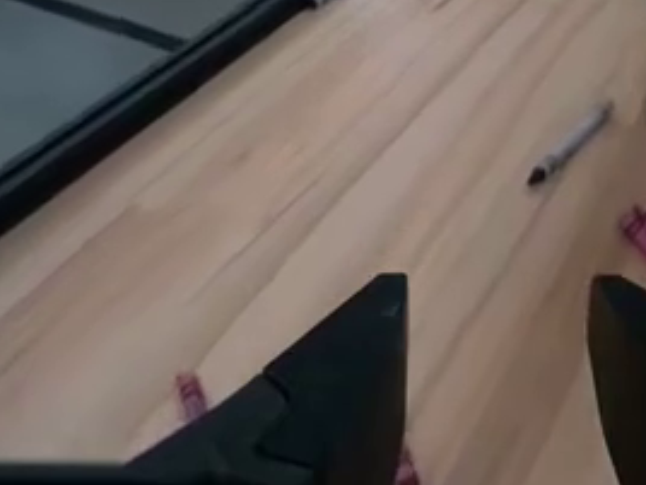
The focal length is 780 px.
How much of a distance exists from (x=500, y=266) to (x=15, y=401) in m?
0.21

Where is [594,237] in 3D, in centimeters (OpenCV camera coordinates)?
(13.4, -0.2, 37.3)

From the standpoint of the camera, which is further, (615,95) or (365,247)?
(615,95)

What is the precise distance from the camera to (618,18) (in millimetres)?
531

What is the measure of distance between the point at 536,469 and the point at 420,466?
1.70 inches

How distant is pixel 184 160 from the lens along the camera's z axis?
1.438 ft

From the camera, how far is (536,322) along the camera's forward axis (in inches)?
13.34

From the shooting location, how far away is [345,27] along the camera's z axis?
537 mm

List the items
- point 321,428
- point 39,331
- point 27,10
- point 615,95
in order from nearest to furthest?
1. point 321,428
2. point 39,331
3. point 615,95
4. point 27,10

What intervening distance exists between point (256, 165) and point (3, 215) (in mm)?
125

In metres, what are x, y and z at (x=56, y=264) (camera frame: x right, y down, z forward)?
(-0.122, 0.009, 0.386)

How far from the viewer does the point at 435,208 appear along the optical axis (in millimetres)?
397

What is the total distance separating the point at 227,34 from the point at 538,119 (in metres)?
0.20

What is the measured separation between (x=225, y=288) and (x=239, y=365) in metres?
0.04

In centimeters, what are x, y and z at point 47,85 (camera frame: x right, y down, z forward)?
(-68.7, -40.1, 205.6)

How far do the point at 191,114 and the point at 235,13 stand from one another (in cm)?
9.1

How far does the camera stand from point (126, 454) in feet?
1.02

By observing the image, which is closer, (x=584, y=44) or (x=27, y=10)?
(x=584, y=44)

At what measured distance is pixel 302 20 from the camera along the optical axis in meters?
0.55

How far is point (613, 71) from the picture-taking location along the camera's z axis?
481 millimetres

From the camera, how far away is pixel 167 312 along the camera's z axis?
0.36 metres

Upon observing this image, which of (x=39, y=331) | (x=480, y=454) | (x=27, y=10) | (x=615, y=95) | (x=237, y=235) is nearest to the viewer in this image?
(x=480, y=454)

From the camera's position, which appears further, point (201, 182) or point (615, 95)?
point (615, 95)
